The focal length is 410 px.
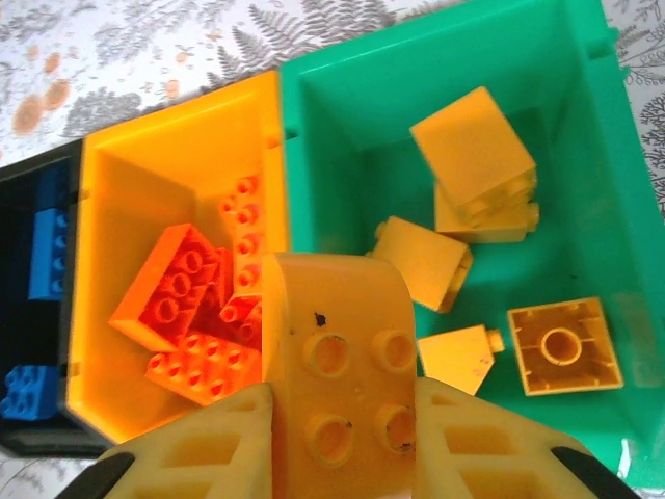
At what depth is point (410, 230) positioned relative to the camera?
0.613ft

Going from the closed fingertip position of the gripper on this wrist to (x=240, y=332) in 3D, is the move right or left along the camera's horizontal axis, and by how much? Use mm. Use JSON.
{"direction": "left", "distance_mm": 54}

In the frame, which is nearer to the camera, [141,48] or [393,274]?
[393,274]

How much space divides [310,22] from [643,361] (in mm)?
266

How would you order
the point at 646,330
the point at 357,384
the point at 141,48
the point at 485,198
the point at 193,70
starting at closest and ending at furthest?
the point at 357,384, the point at 646,330, the point at 485,198, the point at 193,70, the point at 141,48

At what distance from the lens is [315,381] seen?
8.0cm

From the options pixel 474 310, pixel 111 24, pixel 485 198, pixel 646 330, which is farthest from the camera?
pixel 111 24

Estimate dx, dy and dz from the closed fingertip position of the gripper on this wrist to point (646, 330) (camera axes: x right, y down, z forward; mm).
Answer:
(90, -12, 24)

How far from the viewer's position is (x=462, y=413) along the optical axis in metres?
0.074

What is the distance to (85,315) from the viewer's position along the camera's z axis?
19.8 cm

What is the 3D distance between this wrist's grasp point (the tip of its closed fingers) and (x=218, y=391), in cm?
12.2

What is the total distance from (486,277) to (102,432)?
0.683ft

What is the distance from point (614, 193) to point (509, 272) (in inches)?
3.13

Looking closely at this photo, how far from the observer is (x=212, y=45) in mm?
305

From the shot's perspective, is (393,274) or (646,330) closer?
(393,274)

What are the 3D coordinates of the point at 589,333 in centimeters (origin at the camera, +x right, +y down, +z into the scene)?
(9.6, 3.2, 15.1)

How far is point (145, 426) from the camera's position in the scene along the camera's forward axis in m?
0.220

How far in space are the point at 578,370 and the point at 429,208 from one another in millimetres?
103

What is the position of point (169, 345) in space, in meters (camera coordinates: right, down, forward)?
(-0.086, 0.050, 0.210)

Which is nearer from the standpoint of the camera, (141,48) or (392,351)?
(392,351)

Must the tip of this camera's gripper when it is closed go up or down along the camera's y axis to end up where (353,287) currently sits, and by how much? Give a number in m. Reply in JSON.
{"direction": "up", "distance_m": 0.027}

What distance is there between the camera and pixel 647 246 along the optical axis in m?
0.117

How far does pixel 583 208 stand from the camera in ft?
0.519

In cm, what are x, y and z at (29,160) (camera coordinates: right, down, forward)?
(-18.1, -5.2, 23.7)

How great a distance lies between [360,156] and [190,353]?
0.142 metres

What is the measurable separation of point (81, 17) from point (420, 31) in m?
0.376

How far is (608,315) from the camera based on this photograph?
14.7 centimetres
